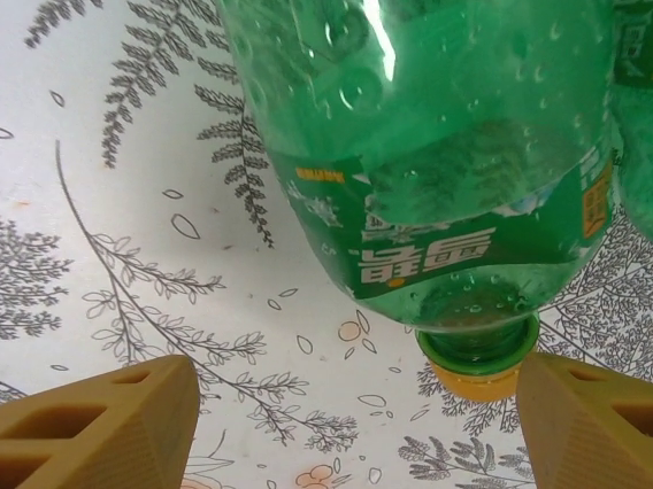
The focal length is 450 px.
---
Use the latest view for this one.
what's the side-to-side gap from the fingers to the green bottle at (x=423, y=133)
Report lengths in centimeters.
0.8 centimetres to the right.
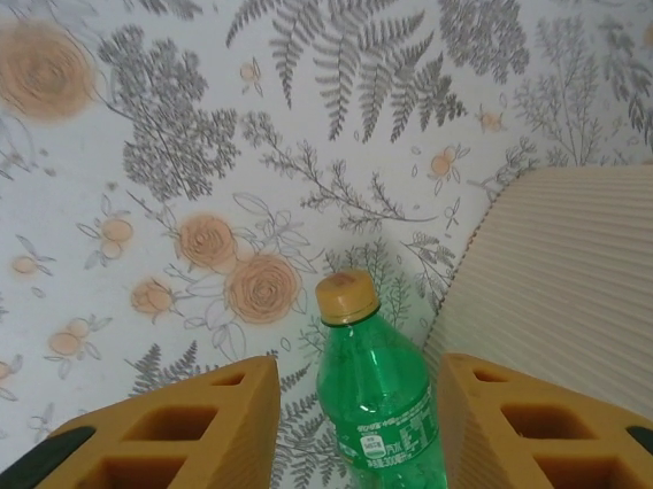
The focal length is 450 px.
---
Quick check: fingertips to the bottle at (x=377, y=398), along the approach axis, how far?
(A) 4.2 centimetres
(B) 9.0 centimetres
B
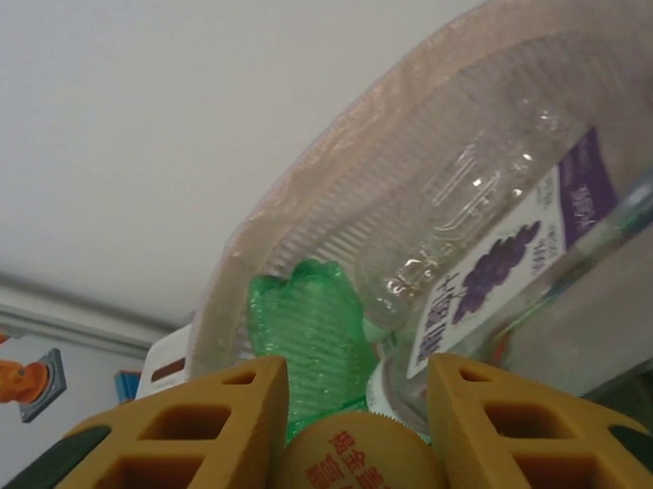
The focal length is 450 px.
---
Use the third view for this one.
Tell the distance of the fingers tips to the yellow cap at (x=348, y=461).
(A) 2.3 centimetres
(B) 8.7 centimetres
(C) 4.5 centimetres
A
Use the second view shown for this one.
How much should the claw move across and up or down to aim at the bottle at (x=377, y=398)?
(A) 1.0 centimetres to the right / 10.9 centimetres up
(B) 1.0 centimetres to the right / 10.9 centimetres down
B
